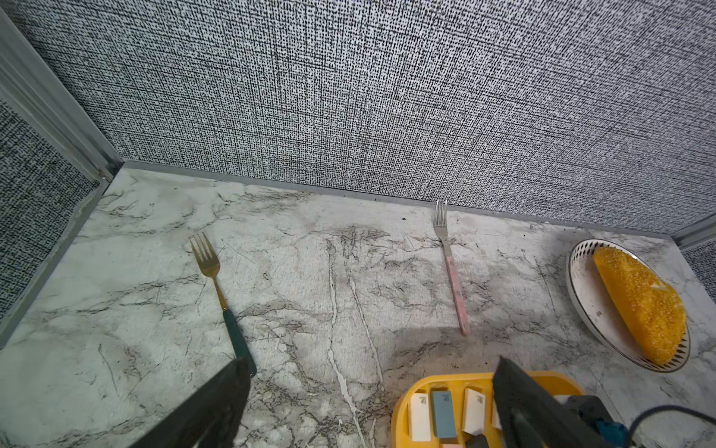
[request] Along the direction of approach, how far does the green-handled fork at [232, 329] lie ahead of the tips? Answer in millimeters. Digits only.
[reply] 157
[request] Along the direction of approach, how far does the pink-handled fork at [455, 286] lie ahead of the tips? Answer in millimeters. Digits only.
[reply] 247
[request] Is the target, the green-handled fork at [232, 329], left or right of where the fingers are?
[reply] left
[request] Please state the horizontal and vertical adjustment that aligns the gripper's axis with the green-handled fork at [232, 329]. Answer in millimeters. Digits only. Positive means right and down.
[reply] -163, +152
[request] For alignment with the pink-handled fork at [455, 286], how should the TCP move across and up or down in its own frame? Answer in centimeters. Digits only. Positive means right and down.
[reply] +13.9, +16.4
